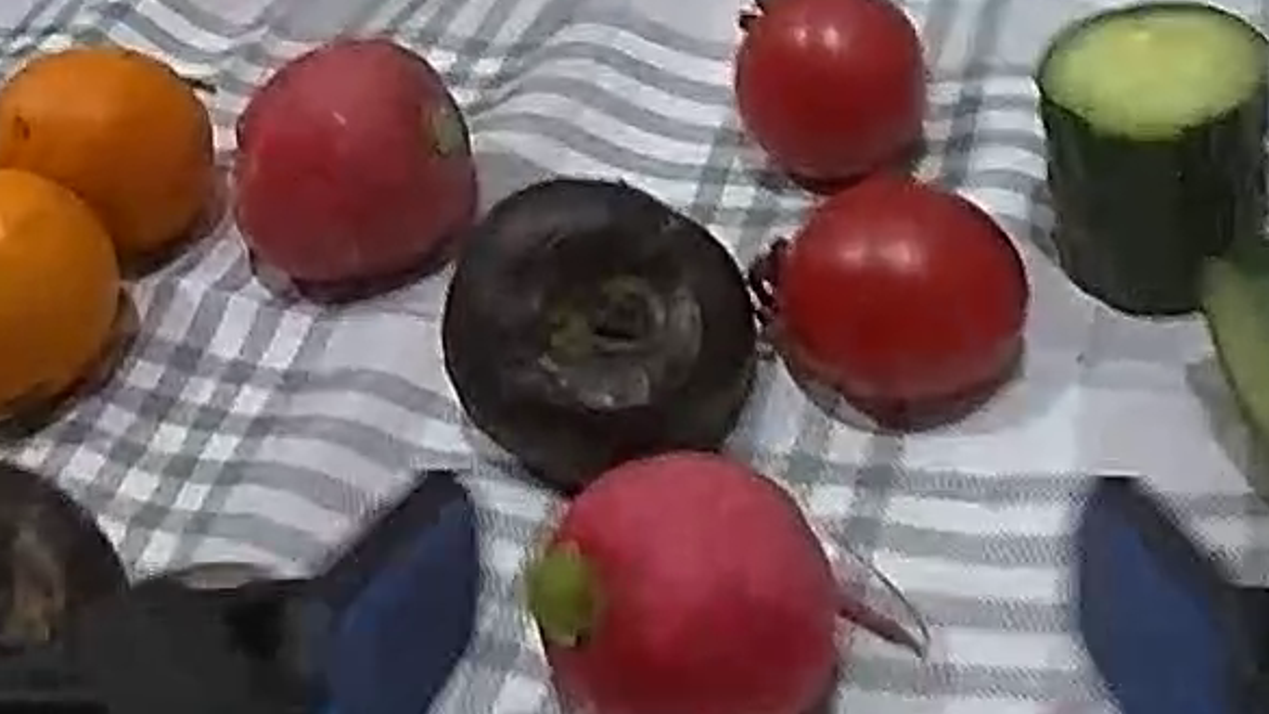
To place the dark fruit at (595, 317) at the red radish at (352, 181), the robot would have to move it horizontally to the left in the image.
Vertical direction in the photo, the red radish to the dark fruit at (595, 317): down.
